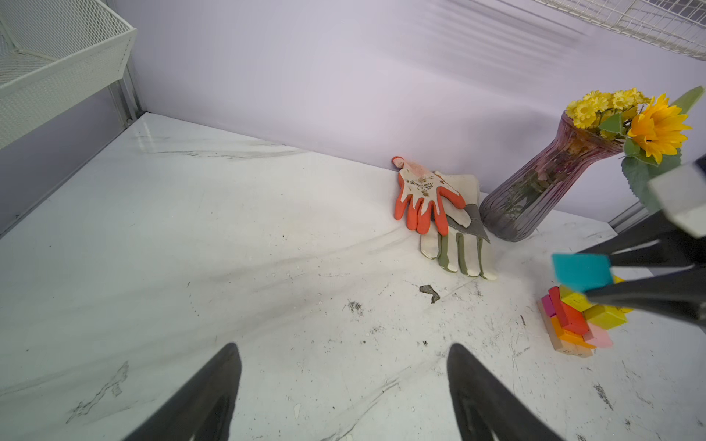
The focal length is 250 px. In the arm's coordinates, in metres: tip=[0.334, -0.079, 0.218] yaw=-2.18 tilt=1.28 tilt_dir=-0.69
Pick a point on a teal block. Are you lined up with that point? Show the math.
Teal block: at (582, 271)
Going straight down, the gripper lands at: (289, 440)
Offset right in the picture: about 0.236 m
Offset up in the picture: about 0.097 m
Picture right, in the arm's axes = (cos(yaw), sin(yaw)) = (cos(-2.18), sin(-2.18)) = (-0.572, -0.820)
Picture up, in the arm's axes = (-sin(yaw), cos(yaw)) = (0.820, -0.572)
Move = offset right * picture right + offset up * picture up = 0.236 * (-0.572, -0.820) + 0.097 * (0.820, -0.572) = (-0.055, -0.249) m
New position = tip + move = (0.334, -0.079) + (-0.055, -0.249) = (0.279, -0.328) m
Distance to move = sqrt((-0.055)^2 + (-0.249)^2) = 0.255 m
Lined up (within 0.02 m)? 0.255 >= 0.02, so no
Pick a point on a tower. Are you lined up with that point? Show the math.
Tower: at (577, 321)
Going straight down, the gripper lands at: (289, 440)
Offset right in the picture: about 0.378 m
Offset up in the picture: about 0.120 m
Picture right, in the arm's axes = (cos(yaw), sin(yaw)) = (cos(-2.18), sin(-2.18)) = (-0.572, -0.820)
Picture up, in the arm's axes = (-sin(yaw), cos(yaw)) = (0.820, -0.572)
Move = offset right * picture right + offset up * picture up = 0.378 * (-0.572, -0.820) + 0.120 * (0.820, -0.572) = (-0.118, -0.379) m
New position = tip + move = (0.334, -0.079) + (-0.118, -0.379) = (0.216, -0.458) m
Distance to move = sqrt((-0.118)^2 + (-0.379)^2) = 0.397 m
Lined up (within 0.02 m)? 0.397 >= 0.02, so no
